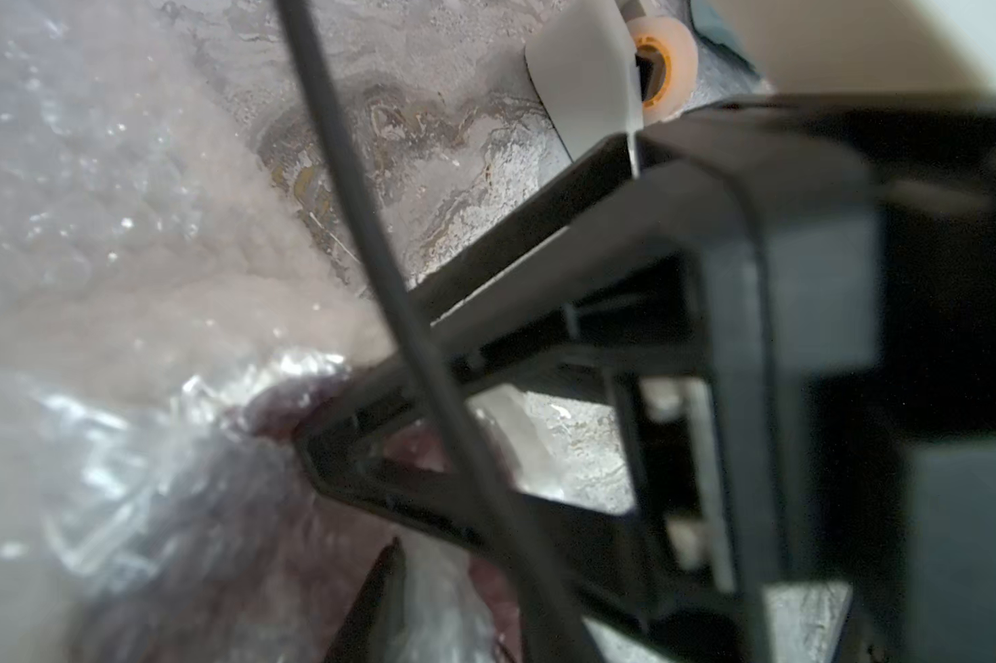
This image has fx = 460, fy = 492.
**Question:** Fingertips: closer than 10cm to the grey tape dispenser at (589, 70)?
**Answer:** no

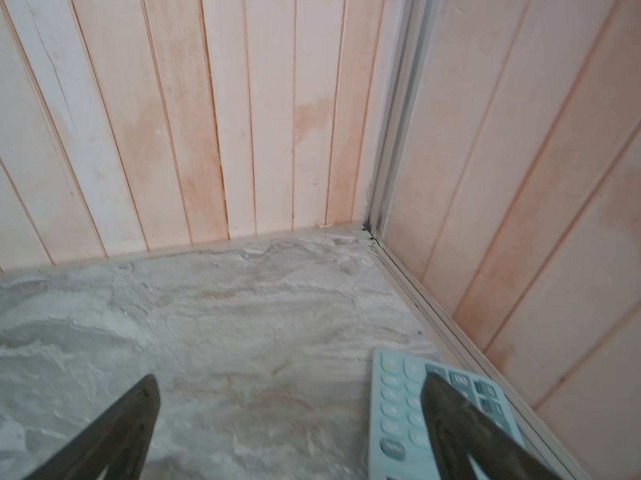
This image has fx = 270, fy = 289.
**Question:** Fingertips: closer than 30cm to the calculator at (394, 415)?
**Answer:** yes

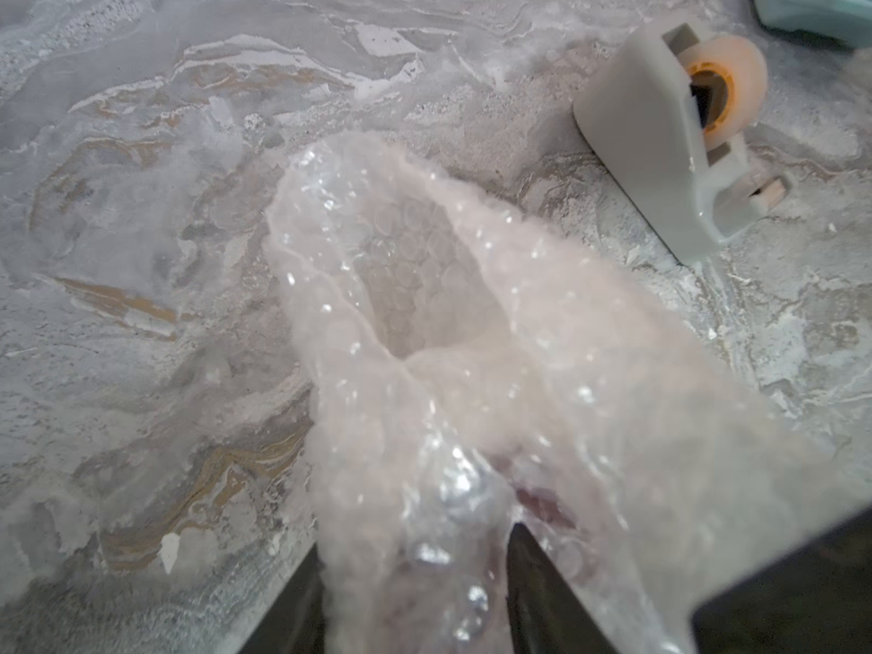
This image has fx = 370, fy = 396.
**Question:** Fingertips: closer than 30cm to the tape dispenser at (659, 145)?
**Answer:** yes

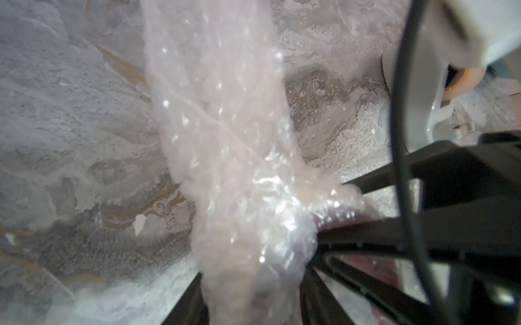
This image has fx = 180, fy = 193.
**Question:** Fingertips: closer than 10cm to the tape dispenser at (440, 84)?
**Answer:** no

